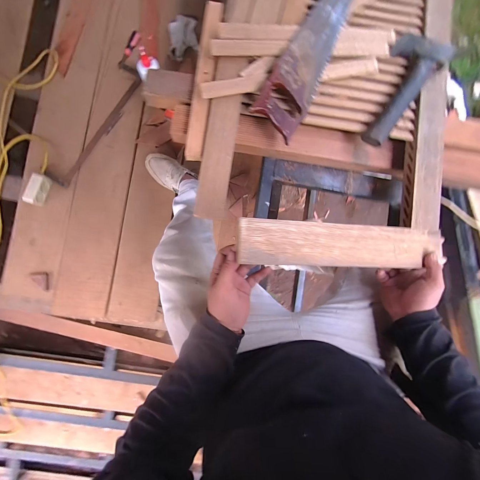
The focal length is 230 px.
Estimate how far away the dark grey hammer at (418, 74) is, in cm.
49.1
